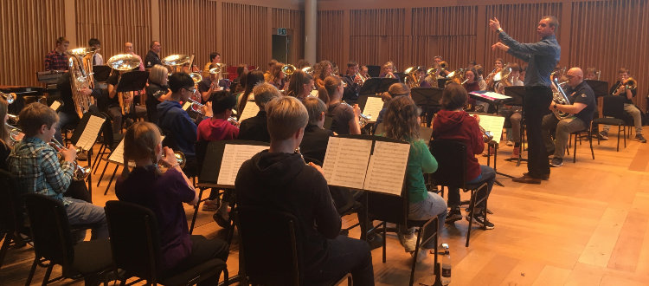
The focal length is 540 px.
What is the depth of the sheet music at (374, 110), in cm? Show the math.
Opposite edges: (378, 96), (369, 122)
Physical size ~ 31.2 cm
Size in pixels = sqrt((378 - 369)**2 + (122 - 96)**2) = 28 px
Distance from the camera = focal length * physical size / size in pixels = 540 * 31.2 / 28 = 601.7 cm
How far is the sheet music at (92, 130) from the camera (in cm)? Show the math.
Opposite edges: (98, 116), (81, 149)
Physical size ~ 29.5 cm
Size in pixels = sqrt((98 - 81)**2 + (149 - 116)**2) = 37 px
Distance from the camera = focal length * physical size / size in pixels = 540 * 29.5 / 37 = 430.5 cm
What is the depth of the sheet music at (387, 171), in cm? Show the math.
Opposite edges: (391, 142), (382, 193)
Physical size ~ 28.5 cm
Size in pixels = sqrt((391 - 382)**2 + (193 - 142)**2) = 52 px
Distance from the camera = focal length * physical size / size in pixels = 540 * 28.5 / 52 = 296.0 cm
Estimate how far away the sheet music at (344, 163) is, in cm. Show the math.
Opposite edges: (350, 138), (342, 186)
Physical size ~ 27.6 cm
Size in pixels = sqrt((350 - 342)**2 + (186 - 138)**2) = 49 px
Distance from the camera = focal length * physical size / size in pixels = 540 * 27.6 / 49 = 304.2 cm
